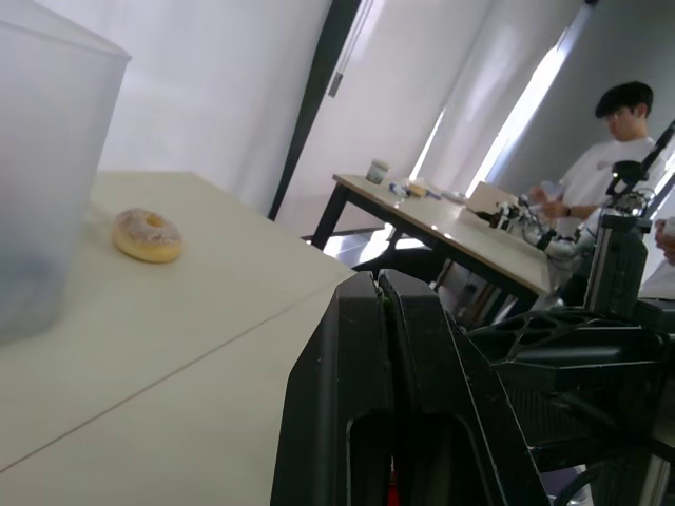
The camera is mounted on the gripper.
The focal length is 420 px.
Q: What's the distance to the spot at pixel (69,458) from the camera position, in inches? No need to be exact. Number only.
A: 10
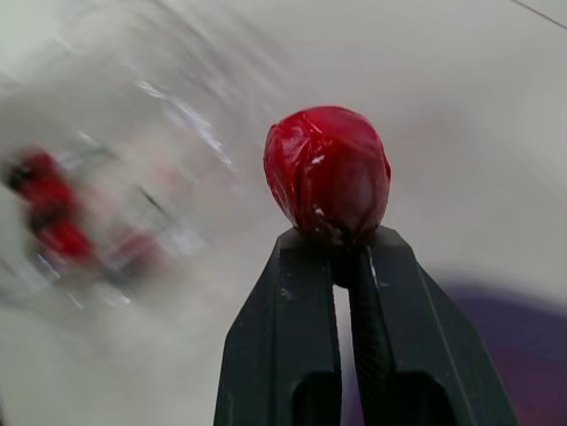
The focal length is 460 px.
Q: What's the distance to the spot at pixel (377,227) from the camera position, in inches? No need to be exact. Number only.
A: 3
